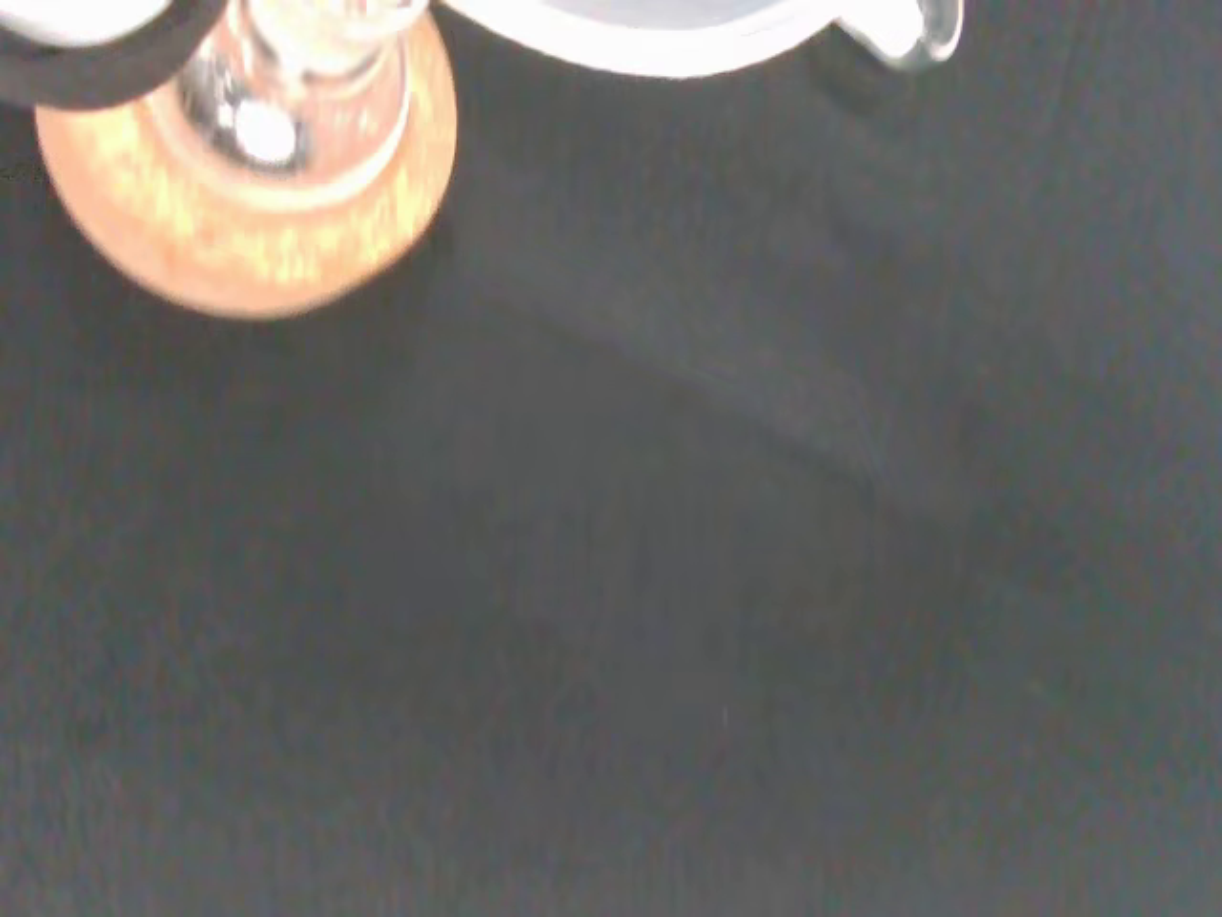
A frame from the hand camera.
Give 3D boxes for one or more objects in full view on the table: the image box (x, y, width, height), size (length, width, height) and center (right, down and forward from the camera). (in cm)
round wooden coaster: [36, 17, 420, 302]; [7.7, 4.8, 3.3]; [-6.9, -5.5, 24.2] cm

